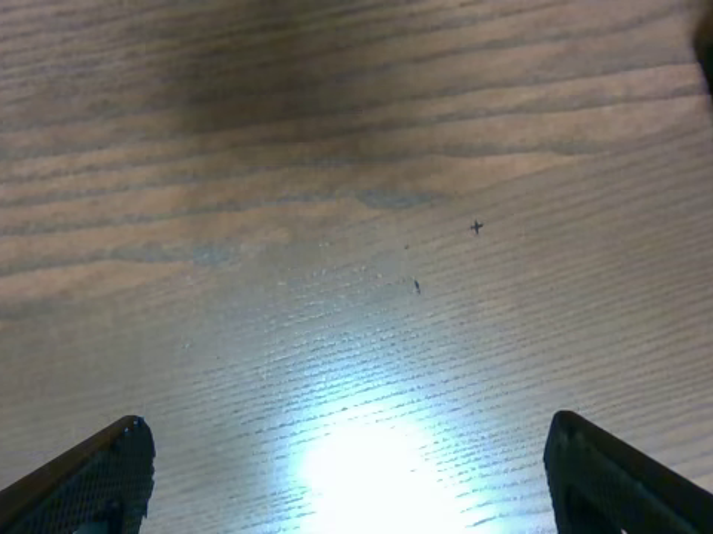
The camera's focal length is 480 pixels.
- Find the real distance, not the image one, between pixel (266, 92) and pixel (355, 447). (Unit: millimeters) Answer in JSON.
- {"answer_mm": 165}
- How far does pixel (695, 122) sit from pixel (483, 37) in millimeters? Answer in JSON.
- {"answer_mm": 109}
- I'd like to know the distance between pixel (536, 460) and pixel (642, 380). (Unit: millimeters) Answer in JSON.
- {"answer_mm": 184}
